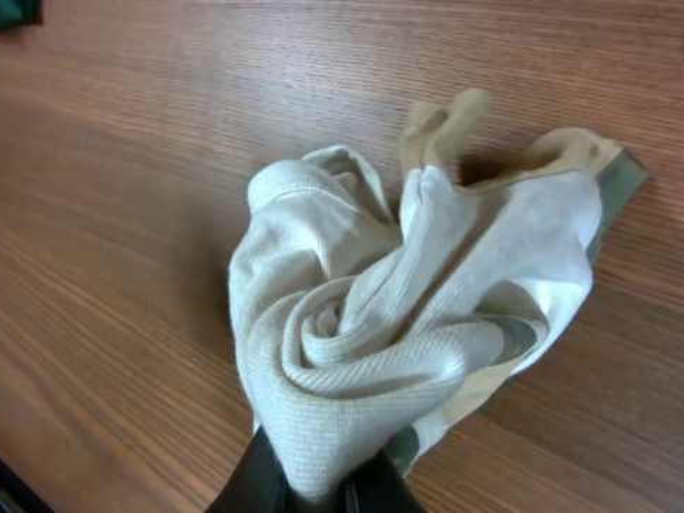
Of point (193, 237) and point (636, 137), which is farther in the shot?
point (193, 237)

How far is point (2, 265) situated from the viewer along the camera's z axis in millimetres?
433

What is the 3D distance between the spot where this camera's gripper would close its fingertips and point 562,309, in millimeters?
109

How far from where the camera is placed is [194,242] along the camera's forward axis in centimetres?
31.9

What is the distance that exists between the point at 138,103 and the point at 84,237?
121 millimetres

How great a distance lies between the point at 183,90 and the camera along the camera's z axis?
0.32 metres

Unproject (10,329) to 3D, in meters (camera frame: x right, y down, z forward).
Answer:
(-0.321, 0.071, 0.431)

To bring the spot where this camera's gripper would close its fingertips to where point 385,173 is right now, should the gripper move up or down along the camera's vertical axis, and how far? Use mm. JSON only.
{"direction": "up", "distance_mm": 80}

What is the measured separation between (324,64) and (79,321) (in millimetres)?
293

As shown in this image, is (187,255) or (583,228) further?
(187,255)

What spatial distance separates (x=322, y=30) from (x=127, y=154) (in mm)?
180

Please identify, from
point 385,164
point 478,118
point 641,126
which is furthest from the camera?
point 385,164

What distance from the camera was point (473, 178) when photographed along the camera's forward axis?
0.23 metres

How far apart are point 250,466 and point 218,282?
10.08 inches

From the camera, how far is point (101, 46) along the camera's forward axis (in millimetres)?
355

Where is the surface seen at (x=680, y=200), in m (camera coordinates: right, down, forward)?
(0.141, -0.024, 0.197)

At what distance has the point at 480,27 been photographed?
0.752 ft

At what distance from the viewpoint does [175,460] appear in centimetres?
33.7

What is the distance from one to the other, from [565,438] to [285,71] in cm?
24.9

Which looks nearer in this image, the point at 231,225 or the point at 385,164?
the point at 385,164

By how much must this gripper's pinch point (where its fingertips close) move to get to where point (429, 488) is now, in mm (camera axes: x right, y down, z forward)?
(51, 90, 156)

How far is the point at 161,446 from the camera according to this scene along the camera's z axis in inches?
13.52

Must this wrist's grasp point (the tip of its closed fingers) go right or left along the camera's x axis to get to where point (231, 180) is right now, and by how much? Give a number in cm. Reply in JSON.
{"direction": "left", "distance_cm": 6.9}

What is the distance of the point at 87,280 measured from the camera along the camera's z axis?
1.229 ft

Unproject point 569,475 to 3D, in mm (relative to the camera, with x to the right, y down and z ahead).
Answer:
(106, 103, 220)

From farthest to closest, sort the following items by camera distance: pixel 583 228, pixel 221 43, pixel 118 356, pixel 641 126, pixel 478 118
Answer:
1. pixel 118 356
2. pixel 221 43
3. pixel 478 118
4. pixel 641 126
5. pixel 583 228

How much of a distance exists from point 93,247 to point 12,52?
0.702ft
